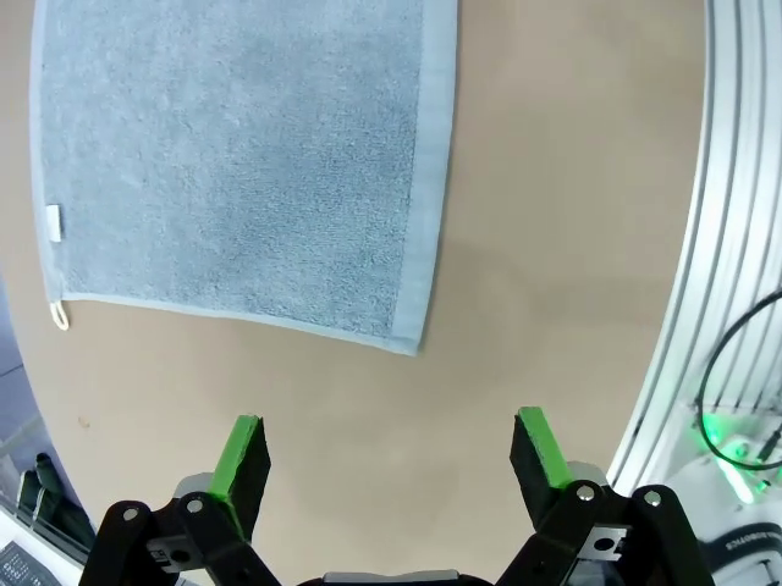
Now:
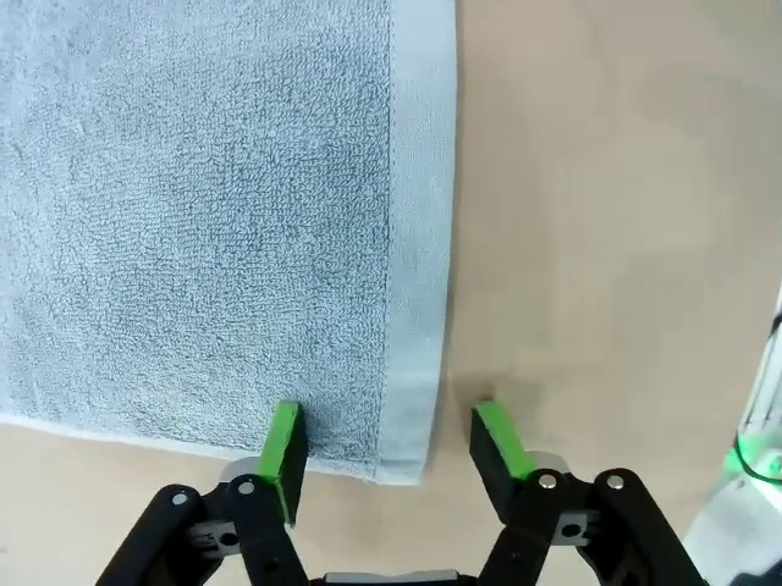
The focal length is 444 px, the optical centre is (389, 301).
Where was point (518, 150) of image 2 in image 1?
[482, 163]
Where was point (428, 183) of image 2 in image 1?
[432, 177]
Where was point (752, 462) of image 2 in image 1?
[719, 443]
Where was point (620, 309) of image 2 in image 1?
[542, 260]
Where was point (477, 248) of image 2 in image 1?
[456, 214]
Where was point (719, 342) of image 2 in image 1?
[619, 294]
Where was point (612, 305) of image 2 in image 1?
[537, 257]
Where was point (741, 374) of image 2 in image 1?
[642, 322]
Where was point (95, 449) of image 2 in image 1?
[210, 322]
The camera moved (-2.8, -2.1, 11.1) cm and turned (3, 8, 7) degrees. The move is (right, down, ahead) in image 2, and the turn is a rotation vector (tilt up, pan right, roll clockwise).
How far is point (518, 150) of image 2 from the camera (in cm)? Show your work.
Match in image 1: (482, 163)
Lens distortion: too large to triangulate
Depth ≈ 11.9 cm
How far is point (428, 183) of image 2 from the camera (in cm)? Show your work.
Match in image 1: (432, 177)
Lens distortion: small
With the camera's turn undone = (432, 177) rotated by (-3, -8, -7) degrees = (356, 201)
Shift in x = 356 − 428 = -72 px
Pixels from centre = 356 − 389 = -33 px
Depth = (focal length × move right − pixels from centre × move ahead) / shift = (444 × (-2.8) − (-33) × 11.1) / (-72) = (-1243.2 − (-366.3)) / (-72) = -876.9 / (-72) = 12.2 cm
